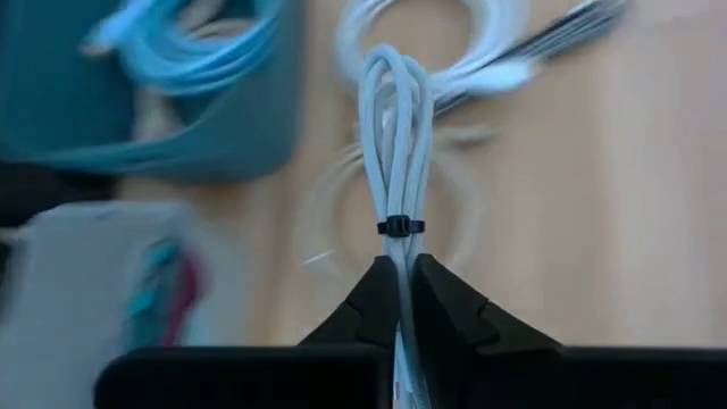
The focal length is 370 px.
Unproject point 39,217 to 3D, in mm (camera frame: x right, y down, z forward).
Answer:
(-232, 8, 258)

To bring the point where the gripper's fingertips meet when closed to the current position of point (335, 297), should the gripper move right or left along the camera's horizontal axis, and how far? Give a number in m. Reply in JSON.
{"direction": "left", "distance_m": 0.033}

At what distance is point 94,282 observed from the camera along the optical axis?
0.970 feet

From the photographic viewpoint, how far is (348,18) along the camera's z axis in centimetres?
32.4

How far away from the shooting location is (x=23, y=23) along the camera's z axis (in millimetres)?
257

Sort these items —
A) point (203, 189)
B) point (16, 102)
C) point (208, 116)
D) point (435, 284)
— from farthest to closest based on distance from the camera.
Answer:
point (203, 189) → point (16, 102) → point (208, 116) → point (435, 284)

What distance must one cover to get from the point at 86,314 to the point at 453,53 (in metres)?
0.36

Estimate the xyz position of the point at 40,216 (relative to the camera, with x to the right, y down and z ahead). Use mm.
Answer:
(-231, 7, 259)

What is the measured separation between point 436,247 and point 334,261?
0.255 ft

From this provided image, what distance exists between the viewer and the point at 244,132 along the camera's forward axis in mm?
238

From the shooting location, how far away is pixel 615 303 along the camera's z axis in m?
0.23

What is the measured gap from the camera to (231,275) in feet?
0.97

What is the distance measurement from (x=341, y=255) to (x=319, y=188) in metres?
0.06

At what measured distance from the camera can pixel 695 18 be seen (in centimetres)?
26.2

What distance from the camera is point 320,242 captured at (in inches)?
11.36

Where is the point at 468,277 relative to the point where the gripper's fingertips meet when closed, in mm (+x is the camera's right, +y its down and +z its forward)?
(61, 31, 148)

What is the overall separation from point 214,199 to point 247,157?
0.08 m

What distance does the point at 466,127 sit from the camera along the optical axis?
0.28m

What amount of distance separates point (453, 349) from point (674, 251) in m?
0.24

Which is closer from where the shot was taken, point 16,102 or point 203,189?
point 16,102

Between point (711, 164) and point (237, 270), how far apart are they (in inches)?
13.51

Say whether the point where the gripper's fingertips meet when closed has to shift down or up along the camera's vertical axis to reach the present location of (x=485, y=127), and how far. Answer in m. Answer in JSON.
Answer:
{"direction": "up", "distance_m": 0.078}

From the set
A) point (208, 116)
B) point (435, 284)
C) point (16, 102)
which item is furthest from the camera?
point (16, 102)

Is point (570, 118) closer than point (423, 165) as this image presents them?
No

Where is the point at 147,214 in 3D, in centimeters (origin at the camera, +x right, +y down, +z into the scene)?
(-14.9, 0.5, 24.9)

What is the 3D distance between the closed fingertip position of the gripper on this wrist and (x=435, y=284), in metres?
0.03

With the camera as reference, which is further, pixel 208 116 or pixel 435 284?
pixel 208 116
